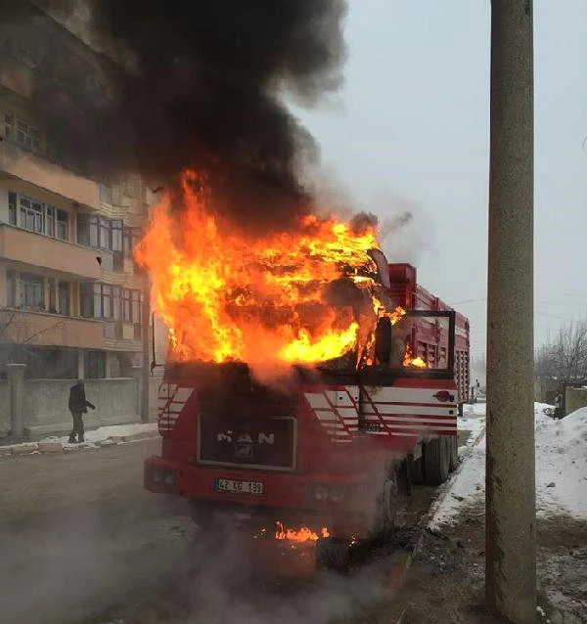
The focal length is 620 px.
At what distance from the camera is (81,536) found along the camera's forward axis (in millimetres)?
6293

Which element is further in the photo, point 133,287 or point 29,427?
point 133,287

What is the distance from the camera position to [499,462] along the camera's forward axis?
4312 millimetres

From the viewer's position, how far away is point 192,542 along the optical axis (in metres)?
6.14

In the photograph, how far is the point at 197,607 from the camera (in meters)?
4.52

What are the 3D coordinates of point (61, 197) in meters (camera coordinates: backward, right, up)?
(-22.81, -8.56, 4.23)

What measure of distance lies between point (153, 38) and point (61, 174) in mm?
3044

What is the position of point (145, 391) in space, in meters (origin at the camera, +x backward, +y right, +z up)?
(-20.58, -4.92, -2.65)

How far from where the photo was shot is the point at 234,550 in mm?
5906

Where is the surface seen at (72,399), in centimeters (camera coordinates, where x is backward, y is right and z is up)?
(-1525, -543, -216)

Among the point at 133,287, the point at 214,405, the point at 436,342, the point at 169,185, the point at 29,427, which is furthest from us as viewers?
the point at 133,287

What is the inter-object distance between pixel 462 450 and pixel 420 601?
9346 mm

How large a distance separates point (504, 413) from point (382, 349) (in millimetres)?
1439

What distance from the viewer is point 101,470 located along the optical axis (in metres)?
10.9

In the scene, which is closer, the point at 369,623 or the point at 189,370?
the point at 369,623

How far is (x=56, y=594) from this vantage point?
470 centimetres

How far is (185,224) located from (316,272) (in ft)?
5.27

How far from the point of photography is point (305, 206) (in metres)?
6.72

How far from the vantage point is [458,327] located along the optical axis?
12422 mm

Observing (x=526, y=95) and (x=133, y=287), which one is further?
(x=133, y=287)

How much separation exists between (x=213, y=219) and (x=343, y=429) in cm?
257

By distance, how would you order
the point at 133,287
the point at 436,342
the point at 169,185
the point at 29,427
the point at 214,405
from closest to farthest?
the point at 214,405
the point at 169,185
the point at 436,342
the point at 29,427
the point at 133,287

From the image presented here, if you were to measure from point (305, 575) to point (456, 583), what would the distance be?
1.25m
